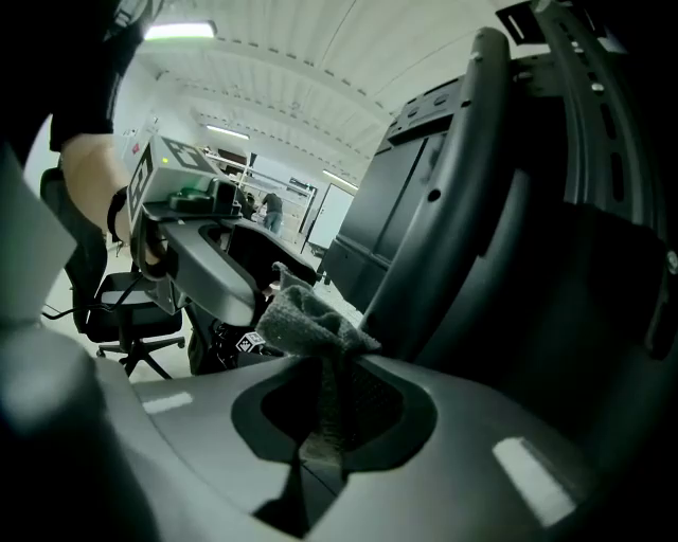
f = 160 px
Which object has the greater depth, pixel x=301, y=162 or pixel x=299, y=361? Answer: Pixel x=301, y=162.
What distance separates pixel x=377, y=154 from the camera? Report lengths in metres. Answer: 0.500 m.
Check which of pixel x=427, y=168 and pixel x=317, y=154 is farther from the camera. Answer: Pixel x=317, y=154.
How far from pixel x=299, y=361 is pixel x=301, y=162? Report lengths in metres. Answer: 5.232 m.
